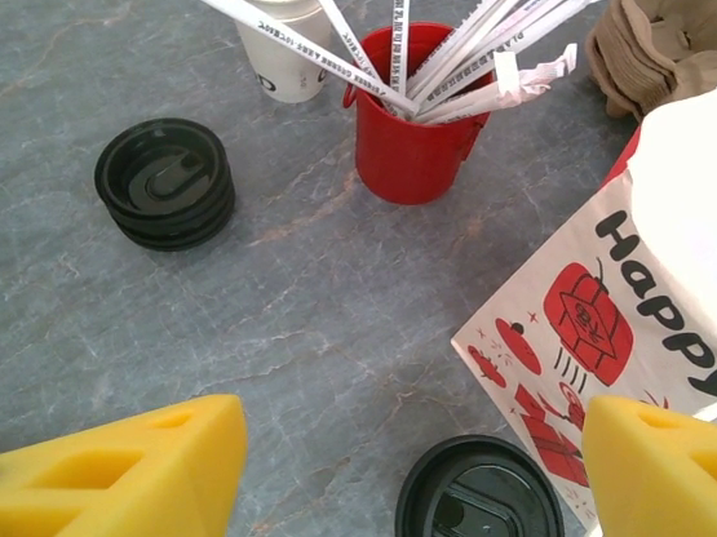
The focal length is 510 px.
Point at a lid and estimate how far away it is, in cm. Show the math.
Position in the image: (479, 492)
Endpoints: (402, 487), (552, 487)
Apparent size = 552 - 402 = 150 px
Real size: about 7.8 cm
Depth = focal length * real size / apparent size = 510 * 7.8 / 150 = 26.5 cm
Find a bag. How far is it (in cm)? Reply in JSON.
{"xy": [673, 244], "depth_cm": 14.8}
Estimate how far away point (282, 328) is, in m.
0.383
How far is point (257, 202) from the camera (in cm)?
42.3
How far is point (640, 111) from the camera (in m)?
0.449
